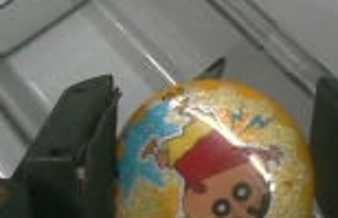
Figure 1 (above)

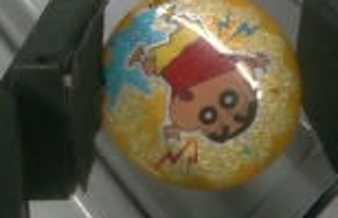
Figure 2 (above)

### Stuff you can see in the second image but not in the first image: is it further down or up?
down

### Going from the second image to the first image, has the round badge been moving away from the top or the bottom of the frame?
the top

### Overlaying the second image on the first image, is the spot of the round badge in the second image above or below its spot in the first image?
above

